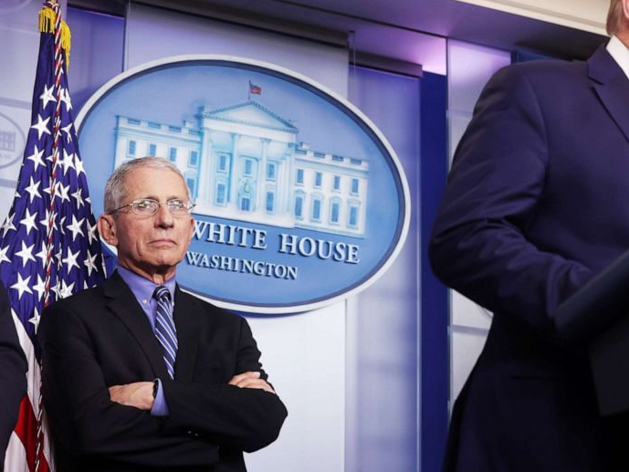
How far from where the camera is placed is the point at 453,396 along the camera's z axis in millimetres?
5109

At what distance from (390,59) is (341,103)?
588 mm

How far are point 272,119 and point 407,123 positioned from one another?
0.78 metres

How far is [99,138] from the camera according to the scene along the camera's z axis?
462cm

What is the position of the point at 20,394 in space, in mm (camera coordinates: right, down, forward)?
(-652, 352, 2601)

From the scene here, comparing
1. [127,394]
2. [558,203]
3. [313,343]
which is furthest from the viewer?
[313,343]

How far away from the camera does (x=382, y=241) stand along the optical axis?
5063 mm

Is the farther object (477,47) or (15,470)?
(477,47)

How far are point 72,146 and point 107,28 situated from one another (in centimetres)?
120

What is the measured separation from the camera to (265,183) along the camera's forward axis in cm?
498

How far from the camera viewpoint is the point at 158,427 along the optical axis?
2.89 m

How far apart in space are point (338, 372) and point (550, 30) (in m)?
1.97

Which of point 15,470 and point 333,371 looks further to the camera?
point 333,371

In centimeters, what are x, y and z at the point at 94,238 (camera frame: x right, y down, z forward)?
(-72, 1, 382)

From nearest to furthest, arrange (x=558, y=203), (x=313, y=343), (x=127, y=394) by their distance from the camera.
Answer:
(x=558, y=203)
(x=127, y=394)
(x=313, y=343)

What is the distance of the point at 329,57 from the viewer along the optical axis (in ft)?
17.5

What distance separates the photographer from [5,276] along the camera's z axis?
3.54 m

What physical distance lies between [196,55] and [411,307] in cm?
146

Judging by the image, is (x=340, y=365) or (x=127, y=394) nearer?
(x=127, y=394)

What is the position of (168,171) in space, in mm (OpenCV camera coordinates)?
(-444, -197, 3553)

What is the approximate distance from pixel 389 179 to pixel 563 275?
379 cm

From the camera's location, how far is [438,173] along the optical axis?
541 cm

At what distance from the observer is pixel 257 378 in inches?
126
